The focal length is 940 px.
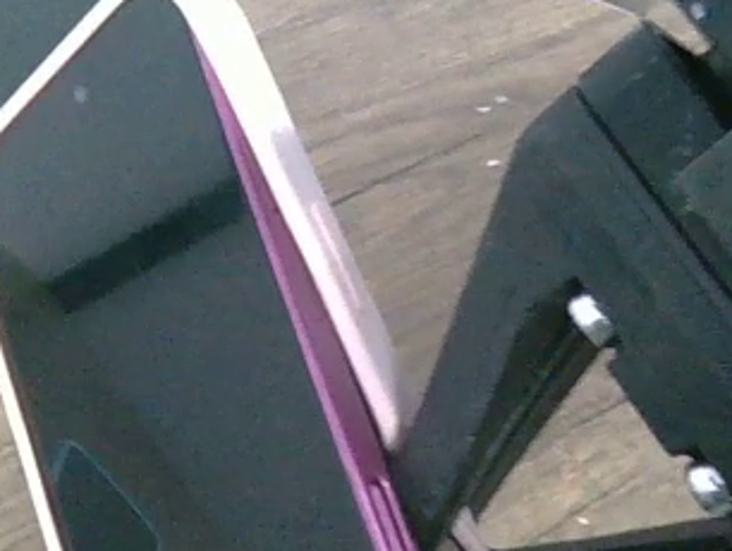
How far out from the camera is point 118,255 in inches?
6.43

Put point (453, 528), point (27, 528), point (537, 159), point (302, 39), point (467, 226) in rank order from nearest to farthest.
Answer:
point (537, 159), point (453, 528), point (27, 528), point (467, 226), point (302, 39)

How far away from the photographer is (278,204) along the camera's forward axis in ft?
0.467

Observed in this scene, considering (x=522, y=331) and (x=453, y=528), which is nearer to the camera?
(x=522, y=331)

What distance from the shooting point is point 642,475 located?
25.7cm

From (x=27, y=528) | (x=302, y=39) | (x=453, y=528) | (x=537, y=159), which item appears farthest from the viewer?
(x=302, y=39)

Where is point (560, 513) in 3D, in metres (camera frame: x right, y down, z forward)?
(0.052, 0.064, 0.249)

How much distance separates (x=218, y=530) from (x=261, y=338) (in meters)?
0.033

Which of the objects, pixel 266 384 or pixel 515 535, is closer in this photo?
pixel 266 384

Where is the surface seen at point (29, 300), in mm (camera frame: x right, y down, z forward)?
(-65, 5, 180)

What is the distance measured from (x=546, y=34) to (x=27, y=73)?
7.34 inches

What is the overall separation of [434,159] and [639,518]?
0.444 ft

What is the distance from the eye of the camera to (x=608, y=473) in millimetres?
257

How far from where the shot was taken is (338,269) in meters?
0.143

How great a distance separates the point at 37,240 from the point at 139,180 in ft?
0.108

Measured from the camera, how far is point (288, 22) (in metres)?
0.354

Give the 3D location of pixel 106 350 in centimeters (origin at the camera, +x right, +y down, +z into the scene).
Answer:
(-4.7, 1.4, 16.6)

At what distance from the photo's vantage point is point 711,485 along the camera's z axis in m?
0.094

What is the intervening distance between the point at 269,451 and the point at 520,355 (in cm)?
4.7

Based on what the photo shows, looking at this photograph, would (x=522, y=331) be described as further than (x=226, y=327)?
No

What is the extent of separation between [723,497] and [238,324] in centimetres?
7.8

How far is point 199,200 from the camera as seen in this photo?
0.150m

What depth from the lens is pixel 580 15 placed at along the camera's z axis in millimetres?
366
